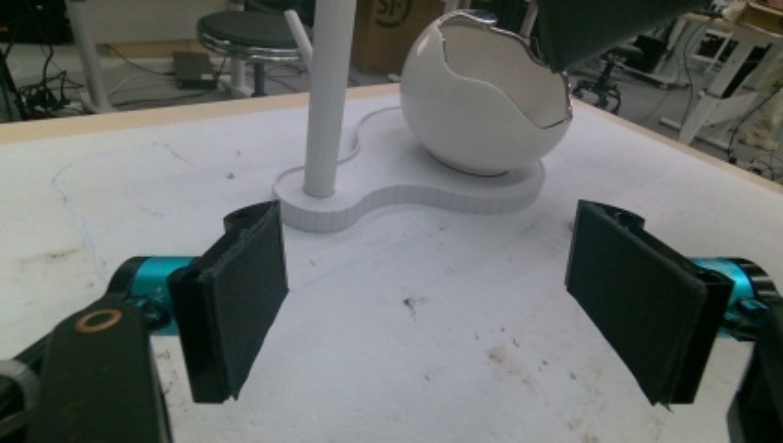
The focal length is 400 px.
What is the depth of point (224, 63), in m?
2.037
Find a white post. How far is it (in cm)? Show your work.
Pixel: (329, 91)
Edge pixels: (310, 96), (345, 99)
Size in the image = √((345 − 310)² + (99 − 96)²) = 35 px
Real size ≈ 1.9 cm
Depth = focal length × real size / size in the image = 400 × 1.9 / 35 = 21.7 cm
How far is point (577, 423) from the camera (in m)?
0.175
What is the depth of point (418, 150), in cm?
33.4
